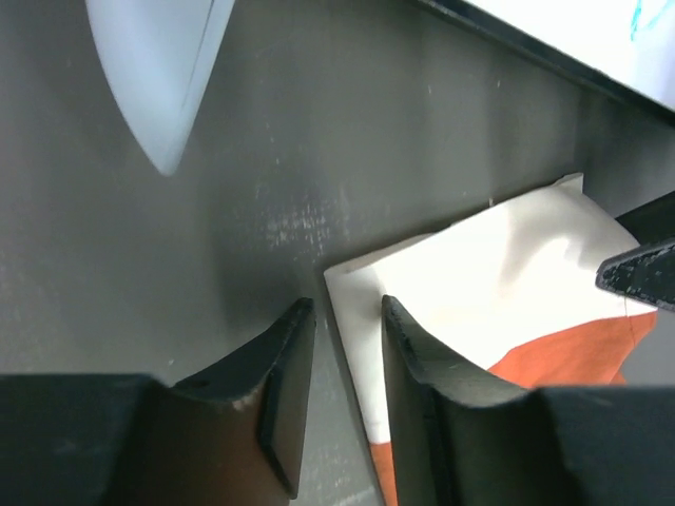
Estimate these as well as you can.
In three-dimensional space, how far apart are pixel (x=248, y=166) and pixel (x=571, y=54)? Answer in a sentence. The distance of pixel (x=248, y=166) from pixel (x=571, y=54) is about 10.8 centimetres.
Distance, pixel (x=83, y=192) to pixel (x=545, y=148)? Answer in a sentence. Pixel (x=83, y=192) and pixel (x=545, y=148) are 18.9 centimetres apart.
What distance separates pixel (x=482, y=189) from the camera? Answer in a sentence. Relative to the camera, pixel (x=482, y=189) sits at a depth of 18.1 centimetres.
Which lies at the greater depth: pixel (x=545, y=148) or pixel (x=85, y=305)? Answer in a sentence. Comparing pixel (x=85, y=305) and pixel (x=545, y=148), the more distant object is pixel (x=545, y=148).
